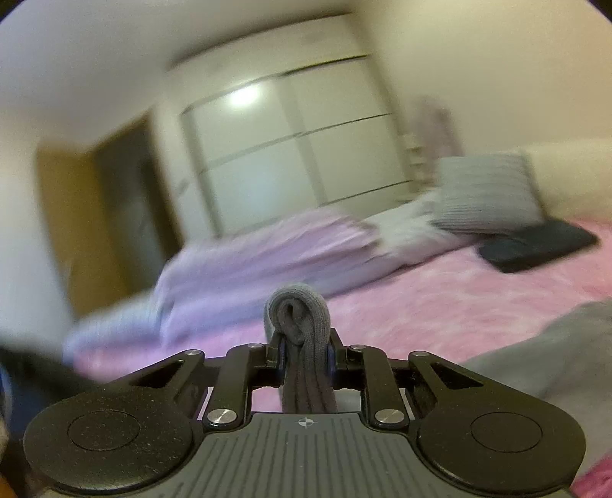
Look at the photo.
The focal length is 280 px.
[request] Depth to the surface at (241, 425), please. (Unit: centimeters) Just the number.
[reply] 5.4
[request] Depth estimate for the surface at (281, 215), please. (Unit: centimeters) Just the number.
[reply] 214.3
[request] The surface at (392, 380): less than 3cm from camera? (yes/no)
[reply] no
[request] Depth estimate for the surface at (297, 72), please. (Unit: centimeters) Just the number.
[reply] 199.3
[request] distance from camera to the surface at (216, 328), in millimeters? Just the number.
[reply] 790
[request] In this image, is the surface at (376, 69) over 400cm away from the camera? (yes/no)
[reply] no
